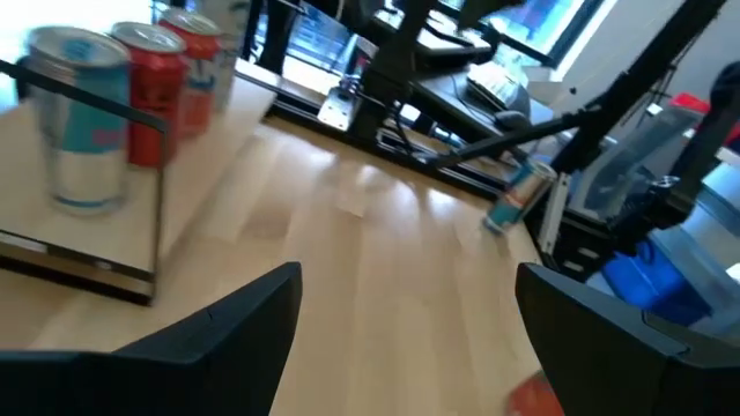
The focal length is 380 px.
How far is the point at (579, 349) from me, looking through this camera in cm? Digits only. 7.8
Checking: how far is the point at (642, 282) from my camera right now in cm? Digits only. 233.9
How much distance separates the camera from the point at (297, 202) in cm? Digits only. 49.2
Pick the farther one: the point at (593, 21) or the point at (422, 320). point at (593, 21)
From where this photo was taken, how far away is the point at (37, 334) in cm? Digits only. 26.6
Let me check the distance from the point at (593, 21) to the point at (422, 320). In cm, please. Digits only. 349.6
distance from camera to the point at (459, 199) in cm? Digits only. 68.8
